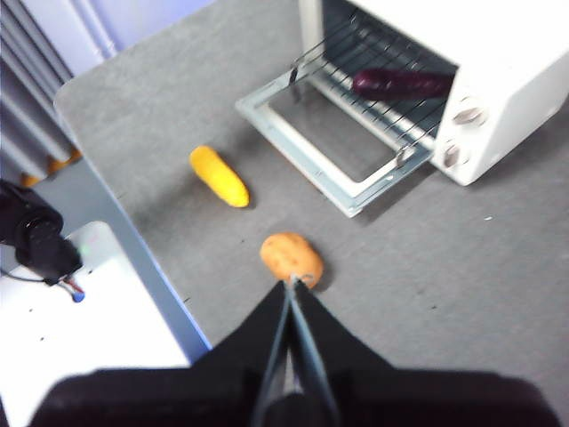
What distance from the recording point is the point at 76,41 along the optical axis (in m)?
1.37

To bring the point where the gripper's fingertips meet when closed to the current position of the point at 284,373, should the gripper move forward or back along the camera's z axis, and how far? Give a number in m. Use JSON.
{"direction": "back", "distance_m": 0.018}

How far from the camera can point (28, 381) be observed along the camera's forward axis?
520 mm

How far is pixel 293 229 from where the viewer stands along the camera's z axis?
59.8 centimetres

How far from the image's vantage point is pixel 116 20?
4.609 ft

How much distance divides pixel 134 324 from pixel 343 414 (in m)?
0.55

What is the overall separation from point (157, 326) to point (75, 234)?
0.21 meters

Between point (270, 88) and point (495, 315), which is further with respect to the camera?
point (270, 88)

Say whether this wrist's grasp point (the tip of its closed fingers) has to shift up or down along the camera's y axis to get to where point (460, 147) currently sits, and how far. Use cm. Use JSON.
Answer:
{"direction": "up", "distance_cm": 11.1}

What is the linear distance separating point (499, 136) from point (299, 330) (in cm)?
48.4

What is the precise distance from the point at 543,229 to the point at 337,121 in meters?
0.35

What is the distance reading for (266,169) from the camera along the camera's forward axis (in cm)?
65.9

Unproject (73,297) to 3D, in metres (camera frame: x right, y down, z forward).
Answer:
(-0.311, 0.121, 0.573)

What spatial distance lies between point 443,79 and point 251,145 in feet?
1.03

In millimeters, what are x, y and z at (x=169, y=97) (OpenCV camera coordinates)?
(-232, -218, 761)

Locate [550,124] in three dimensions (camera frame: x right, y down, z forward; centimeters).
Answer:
(41.1, -13.9, 63.9)

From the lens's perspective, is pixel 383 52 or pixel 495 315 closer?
pixel 495 315

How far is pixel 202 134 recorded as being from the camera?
0.71m

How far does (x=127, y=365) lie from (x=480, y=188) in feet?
1.81

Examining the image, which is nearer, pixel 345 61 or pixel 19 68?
pixel 345 61

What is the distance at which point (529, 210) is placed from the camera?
57.1 cm

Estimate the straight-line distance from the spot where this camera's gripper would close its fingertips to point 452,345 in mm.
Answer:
431

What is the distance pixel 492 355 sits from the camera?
1.582ft

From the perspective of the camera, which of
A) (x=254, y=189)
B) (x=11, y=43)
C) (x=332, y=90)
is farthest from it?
(x=11, y=43)

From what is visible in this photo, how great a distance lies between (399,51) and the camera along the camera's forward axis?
2.250 ft

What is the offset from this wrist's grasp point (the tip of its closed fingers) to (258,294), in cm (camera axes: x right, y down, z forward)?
(-4.6, 8.8, 41.8)

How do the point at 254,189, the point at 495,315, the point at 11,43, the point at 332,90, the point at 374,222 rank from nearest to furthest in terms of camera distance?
1. the point at 495,315
2. the point at 374,222
3. the point at 254,189
4. the point at 332,90
5. the point at 11,43
